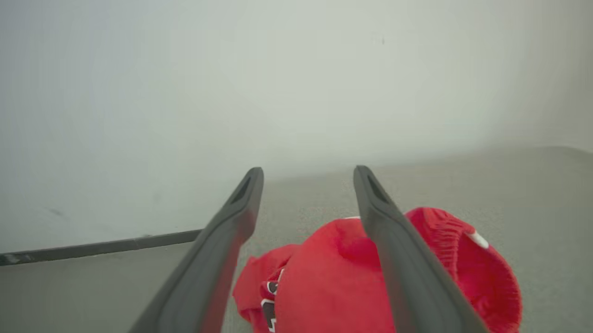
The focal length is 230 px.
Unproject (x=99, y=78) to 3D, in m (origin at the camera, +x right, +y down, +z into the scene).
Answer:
(-0.415, -0.223, 0.461)

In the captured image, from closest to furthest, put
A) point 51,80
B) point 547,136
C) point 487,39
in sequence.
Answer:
point 51,80 < point 487,39 < point 547,136

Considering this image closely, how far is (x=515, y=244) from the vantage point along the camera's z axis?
331 mm

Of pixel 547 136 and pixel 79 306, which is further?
pixel 547 136

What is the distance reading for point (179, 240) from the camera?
0.77m

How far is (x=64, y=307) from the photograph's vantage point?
58.0 centimetres

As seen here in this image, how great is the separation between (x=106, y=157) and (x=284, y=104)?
1.521 ft

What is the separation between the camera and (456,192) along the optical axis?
0.44 metres

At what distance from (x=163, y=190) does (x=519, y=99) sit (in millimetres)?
1122

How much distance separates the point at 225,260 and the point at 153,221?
764mm

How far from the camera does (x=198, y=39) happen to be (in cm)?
45.8

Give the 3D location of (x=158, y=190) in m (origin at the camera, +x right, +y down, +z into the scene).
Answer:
(-0.395, 0.015, 0.643)

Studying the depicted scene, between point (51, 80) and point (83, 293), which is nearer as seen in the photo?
point (51, 80)

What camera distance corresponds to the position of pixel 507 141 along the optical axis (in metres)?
0.80

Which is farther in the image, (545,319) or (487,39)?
(487,39)

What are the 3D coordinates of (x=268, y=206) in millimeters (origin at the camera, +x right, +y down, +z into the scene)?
(-54, 38, 414)

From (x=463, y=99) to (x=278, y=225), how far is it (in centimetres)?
67.0

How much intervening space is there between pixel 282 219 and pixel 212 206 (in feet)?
1.35

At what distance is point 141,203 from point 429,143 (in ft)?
2.96

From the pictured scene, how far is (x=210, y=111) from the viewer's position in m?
0.55

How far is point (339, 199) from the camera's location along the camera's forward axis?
1.362 ft

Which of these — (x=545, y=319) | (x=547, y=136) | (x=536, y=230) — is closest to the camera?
(x=545, y=319)

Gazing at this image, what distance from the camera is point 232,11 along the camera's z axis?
0.44m
